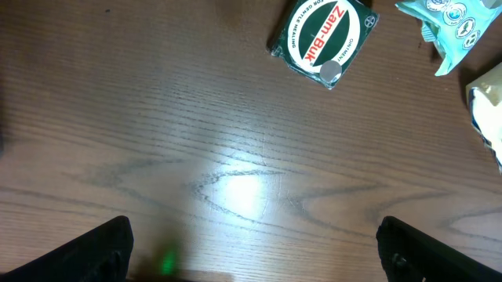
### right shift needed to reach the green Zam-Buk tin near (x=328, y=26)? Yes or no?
yes

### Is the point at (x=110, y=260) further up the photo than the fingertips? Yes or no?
no

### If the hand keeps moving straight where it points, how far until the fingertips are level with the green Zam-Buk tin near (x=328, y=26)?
5 in

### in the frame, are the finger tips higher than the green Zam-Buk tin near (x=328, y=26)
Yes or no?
no

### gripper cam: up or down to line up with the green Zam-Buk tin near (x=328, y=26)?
up

